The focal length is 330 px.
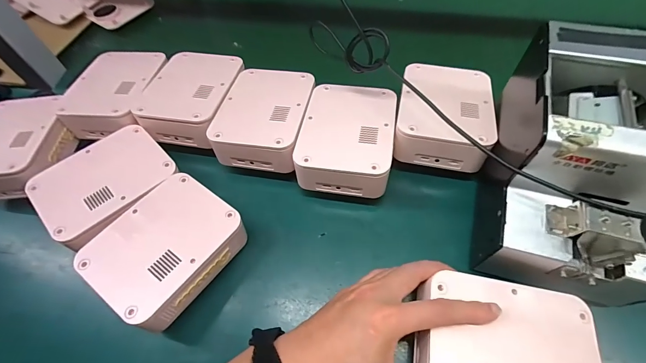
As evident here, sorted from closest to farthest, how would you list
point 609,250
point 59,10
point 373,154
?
point 609,250 → point 373,154 → point 59,10

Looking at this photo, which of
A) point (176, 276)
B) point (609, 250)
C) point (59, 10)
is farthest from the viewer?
point (59, 10)

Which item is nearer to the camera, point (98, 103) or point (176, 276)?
point (176, 276)

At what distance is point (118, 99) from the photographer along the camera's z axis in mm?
388

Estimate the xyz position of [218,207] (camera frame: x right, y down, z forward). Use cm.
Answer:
(-10.1, 2.5, 32.1)

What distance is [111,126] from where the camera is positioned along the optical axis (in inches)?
15.17

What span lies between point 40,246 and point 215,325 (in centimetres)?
22.0

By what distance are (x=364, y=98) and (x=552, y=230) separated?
8.75 inches

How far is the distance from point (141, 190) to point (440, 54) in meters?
0.449

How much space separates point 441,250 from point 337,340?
16.0cm

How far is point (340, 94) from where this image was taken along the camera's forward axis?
1.256 ft

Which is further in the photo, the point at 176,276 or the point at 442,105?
the point at 442,105

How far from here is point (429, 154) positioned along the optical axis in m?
0.347

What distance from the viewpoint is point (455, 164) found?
34.7cm

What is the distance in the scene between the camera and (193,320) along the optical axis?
322 mm

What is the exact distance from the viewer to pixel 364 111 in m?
0.364

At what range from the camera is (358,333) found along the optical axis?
0.758 ft

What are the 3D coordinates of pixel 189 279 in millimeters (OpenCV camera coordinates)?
(-116, 85, 290)

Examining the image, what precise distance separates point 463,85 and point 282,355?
334 millimetres

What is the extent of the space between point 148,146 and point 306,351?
0.272m

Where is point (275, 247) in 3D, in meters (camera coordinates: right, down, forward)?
(-0.050, 0.070, 0.347)

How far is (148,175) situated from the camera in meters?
0.340

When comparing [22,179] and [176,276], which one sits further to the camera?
[22,179]
